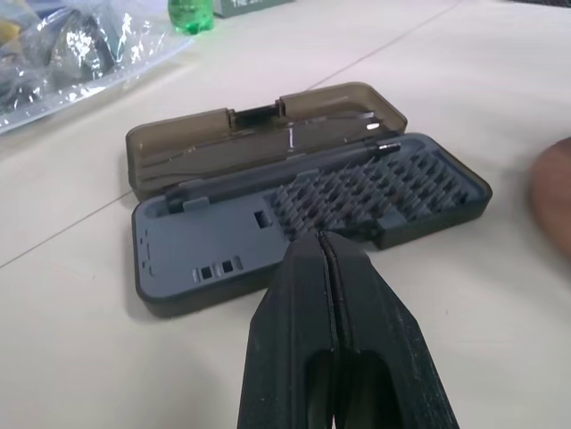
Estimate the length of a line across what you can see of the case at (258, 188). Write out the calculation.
Actual span: about 20.4 cm
Edge pixels: (133, 229), (423, 135)
Apparent span = sqrt((423 - 133)^2 + (229 - 135)^2) = 305 px
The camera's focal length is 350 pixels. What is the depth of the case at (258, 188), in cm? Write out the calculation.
Depth = focal length * actual span / apparent span = 350 * 20.4 / 305 = 23.4 cm
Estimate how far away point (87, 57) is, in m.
0.347
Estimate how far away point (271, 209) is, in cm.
20.8
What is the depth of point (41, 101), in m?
0.309
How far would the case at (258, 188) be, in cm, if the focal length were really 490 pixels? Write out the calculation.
Depth = focal length * actual span / apparent span = 490 * 20.4 / 305 = 32.8 cm
